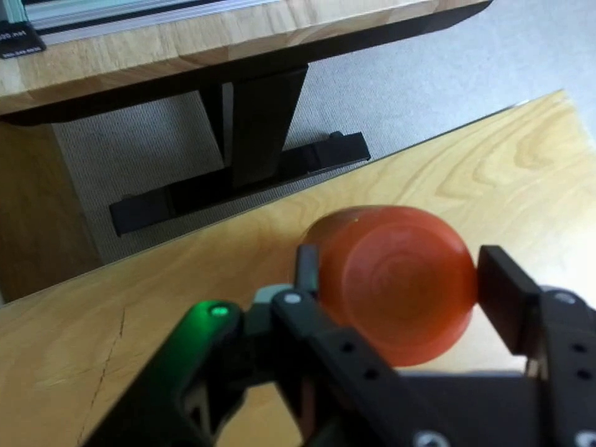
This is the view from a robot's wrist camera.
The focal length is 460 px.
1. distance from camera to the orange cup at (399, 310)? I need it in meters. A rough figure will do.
The depth is 0.16 meters.
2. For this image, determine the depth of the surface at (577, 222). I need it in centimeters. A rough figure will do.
Somewhere near 42 centimeters.
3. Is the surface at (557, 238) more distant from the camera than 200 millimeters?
yes
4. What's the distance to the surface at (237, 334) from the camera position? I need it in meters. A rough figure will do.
Around 0.11 meters.
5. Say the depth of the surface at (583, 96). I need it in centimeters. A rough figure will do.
Roughly 143 centimeters from the viewpoint.
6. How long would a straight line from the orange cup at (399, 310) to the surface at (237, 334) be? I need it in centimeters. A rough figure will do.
It's about 7 centimeters.
